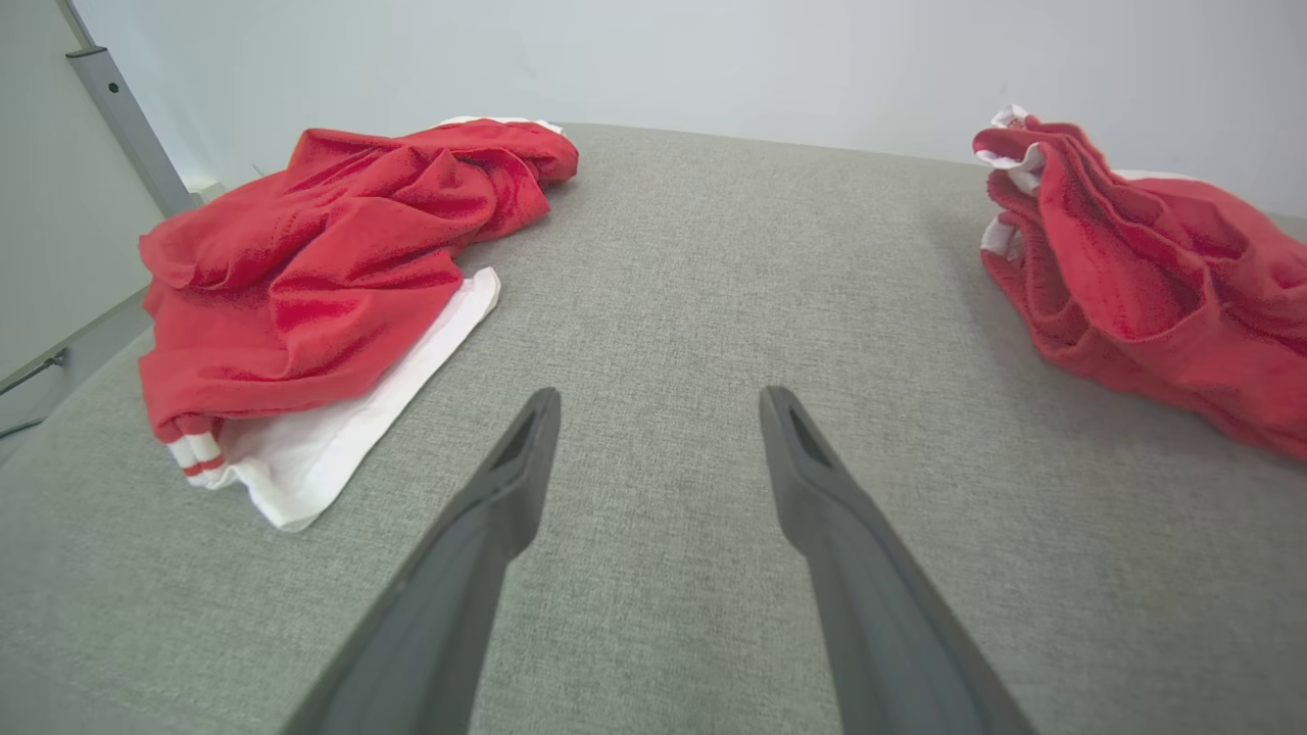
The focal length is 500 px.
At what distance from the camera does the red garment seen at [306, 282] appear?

Roughly 19.9 centimeters

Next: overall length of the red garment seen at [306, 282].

Roughly 22.5 centimeters

